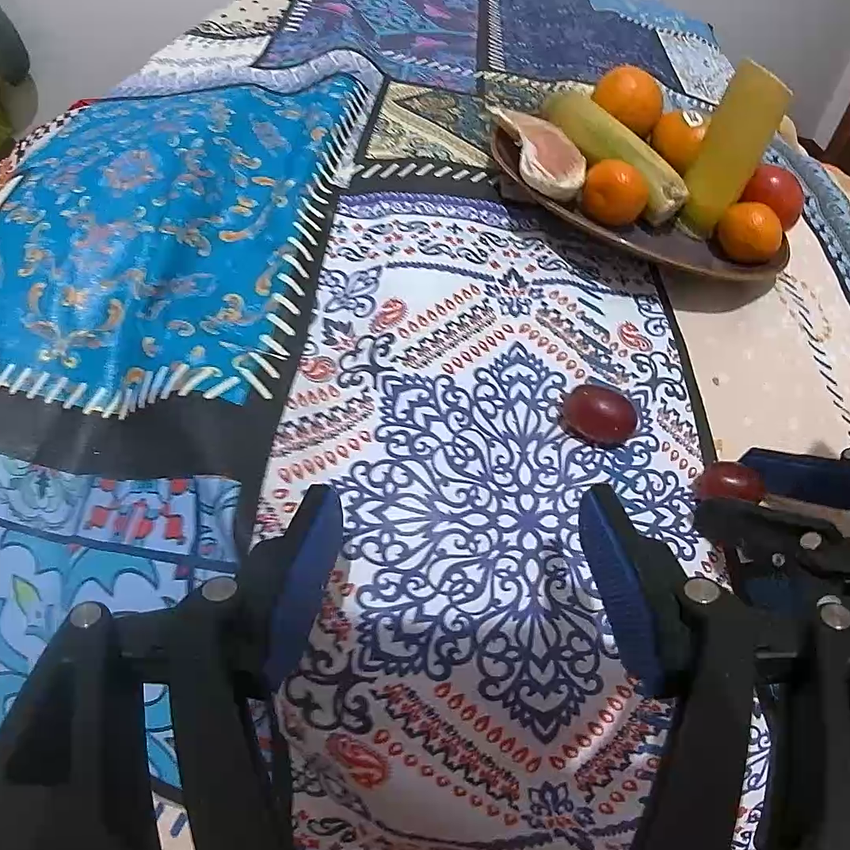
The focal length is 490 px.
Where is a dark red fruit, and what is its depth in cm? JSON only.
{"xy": [600, 414], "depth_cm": 16.8}
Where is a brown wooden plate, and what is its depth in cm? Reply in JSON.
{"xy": [680, 246], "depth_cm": 24.3}
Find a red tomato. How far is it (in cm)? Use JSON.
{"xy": [771, 186], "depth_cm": 23.0}
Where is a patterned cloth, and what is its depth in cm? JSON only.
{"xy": [463, 722], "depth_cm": 11.0}
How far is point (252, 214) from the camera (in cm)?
22.3
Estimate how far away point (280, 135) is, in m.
0.262
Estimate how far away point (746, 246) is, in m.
0.222
